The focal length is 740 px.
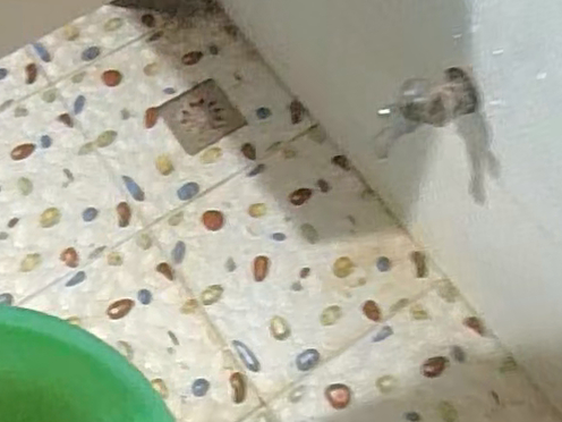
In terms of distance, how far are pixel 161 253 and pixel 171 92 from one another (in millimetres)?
275

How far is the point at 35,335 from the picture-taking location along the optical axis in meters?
0.565

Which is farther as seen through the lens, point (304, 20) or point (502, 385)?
point (304, 20)

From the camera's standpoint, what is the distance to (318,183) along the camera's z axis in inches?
43.17

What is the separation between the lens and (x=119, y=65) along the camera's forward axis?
1.199 m

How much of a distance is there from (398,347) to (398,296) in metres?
0.071

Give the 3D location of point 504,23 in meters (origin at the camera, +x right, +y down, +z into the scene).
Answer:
(0.246, -0.206, 0.821)

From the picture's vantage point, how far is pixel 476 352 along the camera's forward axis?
0.994 metres

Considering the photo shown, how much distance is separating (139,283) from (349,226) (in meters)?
0.309

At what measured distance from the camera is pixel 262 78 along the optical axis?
1187 millimetres

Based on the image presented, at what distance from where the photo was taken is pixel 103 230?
1072mm

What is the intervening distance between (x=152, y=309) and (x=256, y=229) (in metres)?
0.185

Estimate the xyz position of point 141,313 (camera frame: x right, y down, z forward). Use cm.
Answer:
(-19.2, 14.1, 101.4)

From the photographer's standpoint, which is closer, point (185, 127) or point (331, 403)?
point (331, 403)

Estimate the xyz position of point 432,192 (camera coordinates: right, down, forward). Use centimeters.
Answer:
(20.4, -2.5, 100.4)

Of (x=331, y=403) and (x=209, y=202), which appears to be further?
(x=209, y=202)

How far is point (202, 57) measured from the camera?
120.2cm

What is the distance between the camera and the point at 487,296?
1.006m

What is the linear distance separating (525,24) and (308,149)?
1.302 ft

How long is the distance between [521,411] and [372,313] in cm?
22.5

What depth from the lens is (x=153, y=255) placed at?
1.053 m
